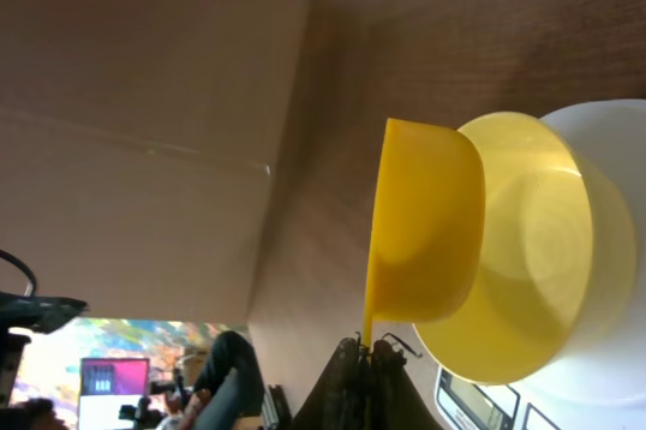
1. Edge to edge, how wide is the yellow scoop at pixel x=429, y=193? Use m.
0.028 m
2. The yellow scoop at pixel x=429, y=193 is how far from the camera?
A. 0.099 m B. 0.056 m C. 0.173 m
A
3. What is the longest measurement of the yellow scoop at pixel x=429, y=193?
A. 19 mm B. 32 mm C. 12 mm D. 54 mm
D
